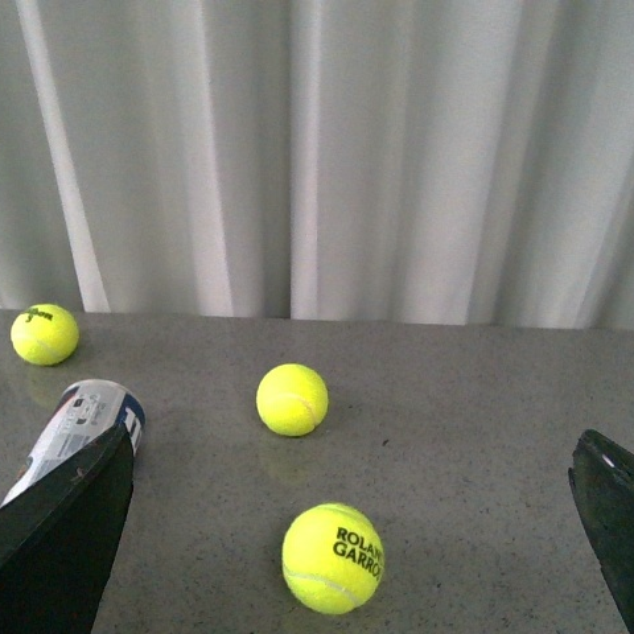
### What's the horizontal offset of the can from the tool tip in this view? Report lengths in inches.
left by 6.9

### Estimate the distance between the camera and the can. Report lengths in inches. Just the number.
16.6

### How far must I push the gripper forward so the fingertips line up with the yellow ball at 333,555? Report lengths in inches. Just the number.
5.1

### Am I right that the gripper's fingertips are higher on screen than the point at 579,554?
yes

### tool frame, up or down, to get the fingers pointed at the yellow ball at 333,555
down

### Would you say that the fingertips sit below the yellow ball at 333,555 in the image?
no

